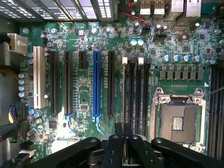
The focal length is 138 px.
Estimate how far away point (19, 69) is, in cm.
20.1
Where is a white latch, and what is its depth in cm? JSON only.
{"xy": [124, 60], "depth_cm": 17.7}
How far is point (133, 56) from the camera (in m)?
0.192
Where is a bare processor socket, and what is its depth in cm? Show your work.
Location: (176, 121)
Edge pixels: (151, 115), (204, 116)
Size in the image = √((204 − 151)² + (116 − 115)²) = 53 px
True size ≈ 7.5 cm
Depth = focal length × true size / size in the image = 138 × 7.5 / 53 = 19.5 cm
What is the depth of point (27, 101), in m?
0.203
